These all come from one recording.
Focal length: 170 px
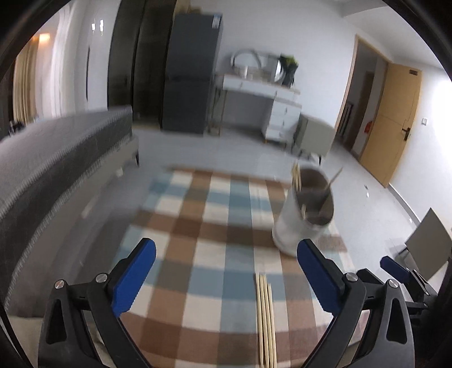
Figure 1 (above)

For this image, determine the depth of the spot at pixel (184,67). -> 1.4 m
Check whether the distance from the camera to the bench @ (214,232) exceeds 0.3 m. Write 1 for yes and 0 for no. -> 1
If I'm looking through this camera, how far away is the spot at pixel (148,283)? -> 0.3 m
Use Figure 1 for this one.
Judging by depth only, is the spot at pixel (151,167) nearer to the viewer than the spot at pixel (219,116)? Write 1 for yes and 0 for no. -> 1
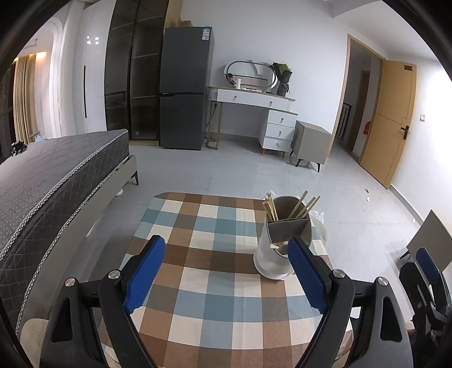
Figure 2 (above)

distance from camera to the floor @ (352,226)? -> 1.1 m
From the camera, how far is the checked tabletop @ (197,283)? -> 0.4 m
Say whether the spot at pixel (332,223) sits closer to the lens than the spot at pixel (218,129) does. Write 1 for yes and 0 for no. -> 1
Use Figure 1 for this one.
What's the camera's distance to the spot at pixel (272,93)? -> 1.6 m
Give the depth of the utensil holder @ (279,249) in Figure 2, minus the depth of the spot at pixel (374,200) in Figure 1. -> -1.1 m
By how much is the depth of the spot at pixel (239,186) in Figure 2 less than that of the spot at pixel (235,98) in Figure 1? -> 0.7 m
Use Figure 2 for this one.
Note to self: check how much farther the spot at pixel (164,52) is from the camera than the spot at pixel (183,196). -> 0.6 m
